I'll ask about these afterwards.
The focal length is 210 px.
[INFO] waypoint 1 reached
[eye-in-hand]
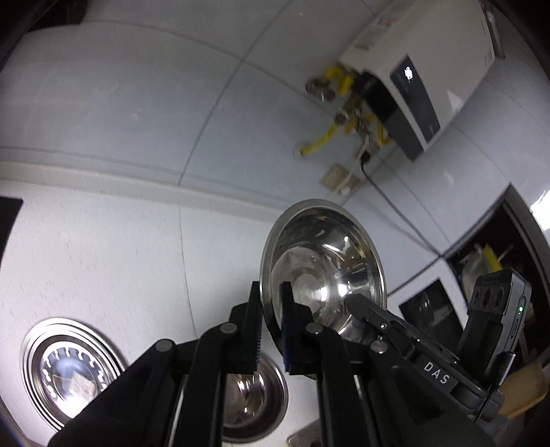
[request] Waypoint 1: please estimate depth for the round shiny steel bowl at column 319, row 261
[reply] 0.169 m.
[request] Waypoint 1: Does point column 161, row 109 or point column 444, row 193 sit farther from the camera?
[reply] Point column 444, row 193.
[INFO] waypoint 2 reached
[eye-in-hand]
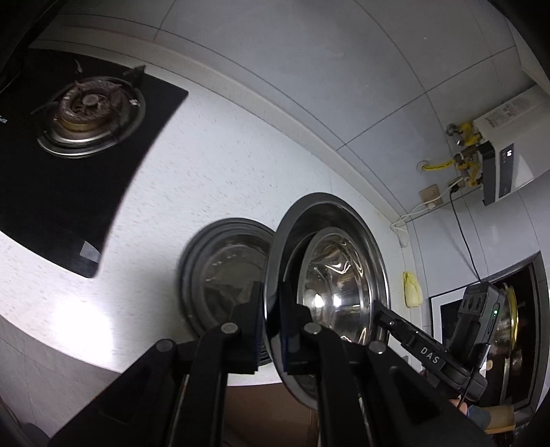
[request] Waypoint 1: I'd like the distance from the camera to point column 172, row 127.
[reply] 0.382 m.
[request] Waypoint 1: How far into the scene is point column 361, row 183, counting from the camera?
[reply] 0.745 m.
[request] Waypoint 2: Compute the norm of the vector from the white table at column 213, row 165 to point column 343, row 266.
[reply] 0.277 m.
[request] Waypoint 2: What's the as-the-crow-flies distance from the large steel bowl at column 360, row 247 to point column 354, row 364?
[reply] 0.146 m.
